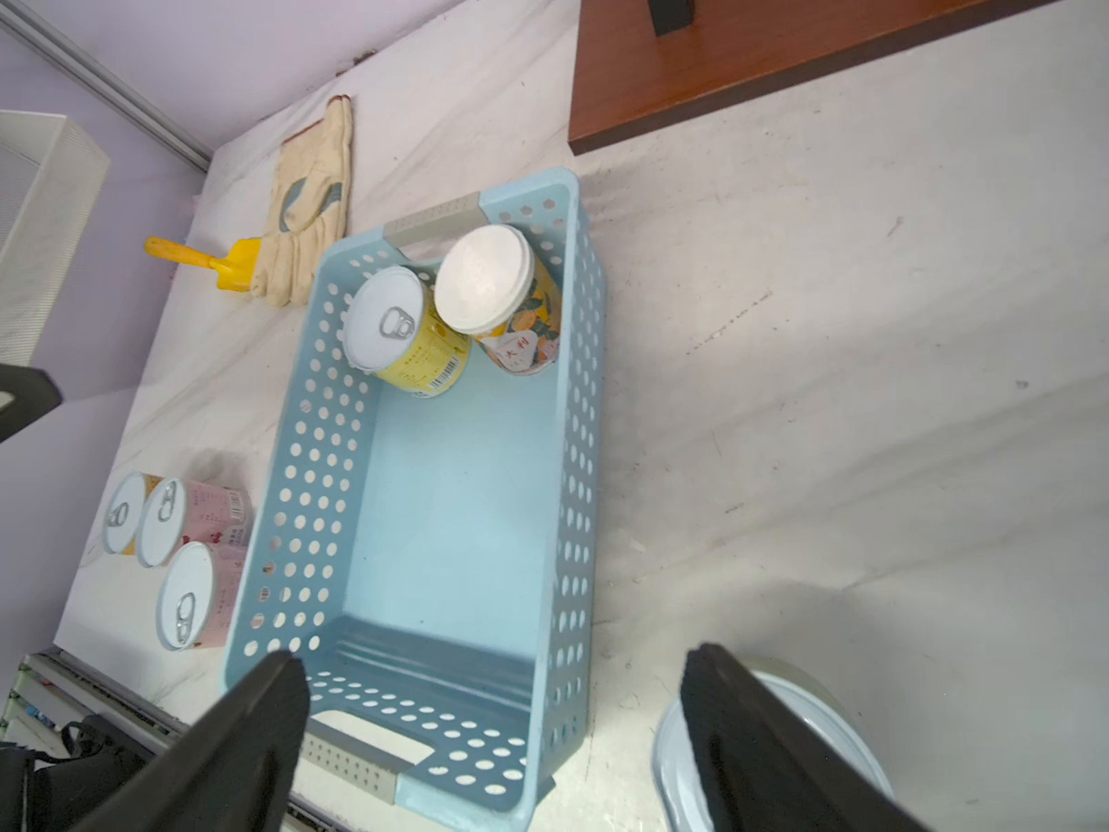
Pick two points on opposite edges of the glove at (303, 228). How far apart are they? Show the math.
True span ≈ 24.5 cm
Endpoints: (287, 303), (332, 98)
Span in pixels = √((332 - 287)² + (303 - 98)²) = 210 px
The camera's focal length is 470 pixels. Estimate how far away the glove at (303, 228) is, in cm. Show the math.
Distance from the camera = focal length × true span / span in pixels = 470 × 24.5 / 210 = 54.8 cm
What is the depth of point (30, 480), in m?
0.603
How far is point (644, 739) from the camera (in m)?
0.233
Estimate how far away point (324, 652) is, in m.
0.334
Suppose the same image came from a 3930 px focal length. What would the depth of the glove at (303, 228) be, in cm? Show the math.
Distance from the camera = focal length × true span / span in pixels = 3930 × 24.5 / 210 = 458.5 cm
